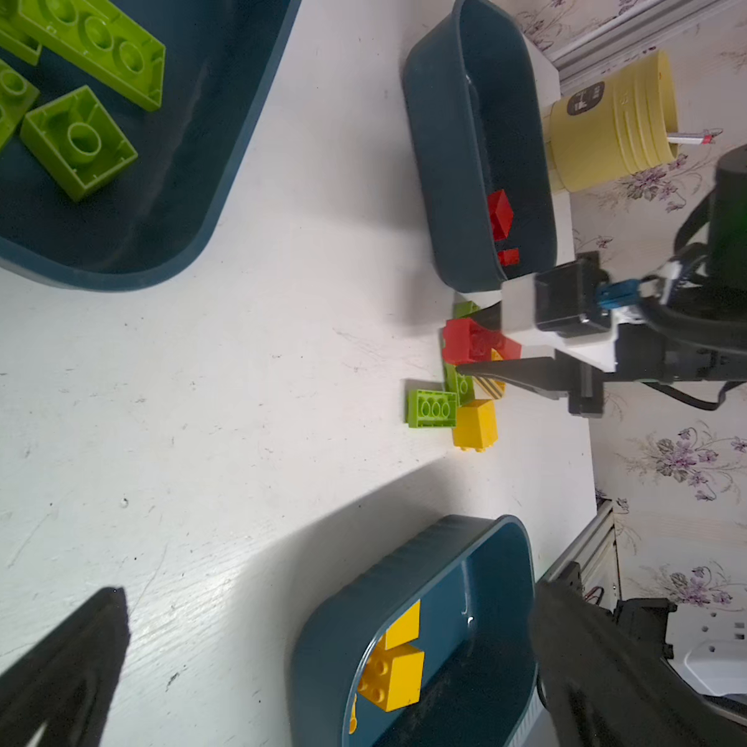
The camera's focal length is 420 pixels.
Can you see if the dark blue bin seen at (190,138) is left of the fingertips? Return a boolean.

true

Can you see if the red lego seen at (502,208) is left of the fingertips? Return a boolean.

false

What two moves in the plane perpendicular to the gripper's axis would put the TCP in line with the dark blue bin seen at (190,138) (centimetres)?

Go 7.7 centimetres left and 9.0 centimetres up.

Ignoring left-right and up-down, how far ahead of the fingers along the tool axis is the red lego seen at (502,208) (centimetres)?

I'd say 40.3 centimetres.

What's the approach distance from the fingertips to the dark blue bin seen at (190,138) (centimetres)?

20.4 centimetres ahead.

